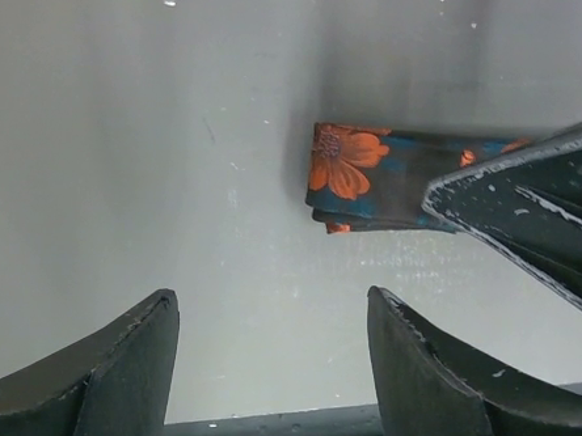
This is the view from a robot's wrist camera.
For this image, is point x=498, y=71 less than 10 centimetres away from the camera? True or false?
false
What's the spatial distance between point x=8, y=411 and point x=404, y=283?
25.1 centimetres
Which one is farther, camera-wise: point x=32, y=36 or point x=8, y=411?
point x=32, y=36
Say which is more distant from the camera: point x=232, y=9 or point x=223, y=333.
point x=223, y=333
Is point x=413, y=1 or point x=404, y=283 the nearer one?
point x=413, y=1
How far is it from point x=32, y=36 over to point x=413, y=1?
18.0 centimetres
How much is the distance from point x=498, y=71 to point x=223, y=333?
20.0 centimetres
